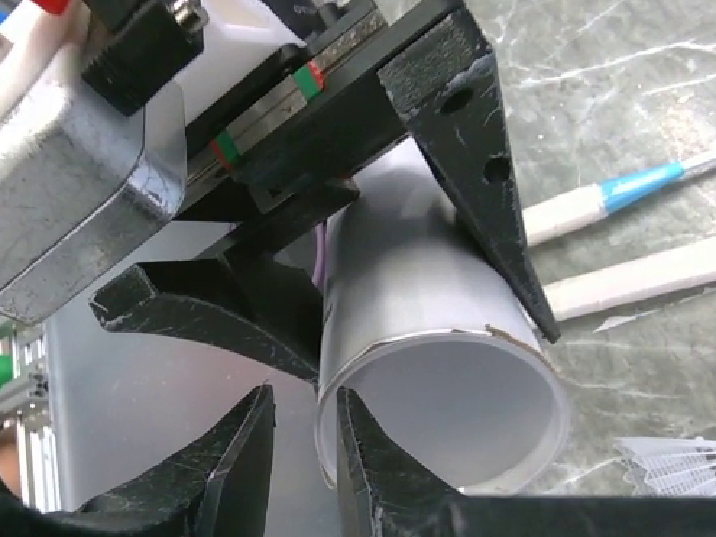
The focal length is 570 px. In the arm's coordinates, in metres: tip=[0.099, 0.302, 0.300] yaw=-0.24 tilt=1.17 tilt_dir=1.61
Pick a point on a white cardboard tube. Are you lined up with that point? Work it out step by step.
White cardboard tube: at (430, 336)
Spot straight below the gripper: (309, 401)
Offset right in the picture ≈ 0.036 m
Offset up in the picture ≈ 0.014 m
Picture right, in the arm's axes = (cos(yaw), sin(yaw)) = (cos(-0.24), sin(-0.24)) = (0.971, -0.238)
Picture up, in the arm's axes = (-sin(yaw), cos(yaw)) = (0.238, 0.971)
Move = offset right × picture right + offset up × picture up = 0.036 × (0.971, -0.238) + 0.014 × (0.238, 0.971) = (0.038, 0.005) m
New position = tip + move = (0.099, 0.302) + (0.038, 0.005) = (0.137, 0.307) m
Distance to move = √(0.038² + 0.005²) = 0.038 m
Lined up (within 0.02 m)? 0.038 ≥ 0.02, so no
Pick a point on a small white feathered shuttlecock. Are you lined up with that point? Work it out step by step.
Small white feathered shuttlecock: at (664, 466)
Spot straight below the gripper: (309, 401)
Offset right in the picture ≈ 0.065 m
Offset up in the picture ≈ -0.021 m
Picture right, in the arm's axes = (cos(yaw), sin(yaw)) = (cos(-0.24), sin(-0.24)) = (0.971, -0.238)
Picture up, in the arm's axes = (-sin(yaw), cos(yaw)) = (0.238, 0.971)
Move = offset right × picture right + offset up × picture up = 0.065 × (0.971, -0.238) + (-0.021) × (0.238, 0.971) = (0.058, -0.036) m
New position = tip + move = (0.099, 0.302) + (0.058, -0.036) = (0.157, 0.266) m
Distance to move = √(0.058² + (-0.036)²) = 0.068 m
Lined up (within 0.02 m)? 0.068 ≥ 0.02, so no
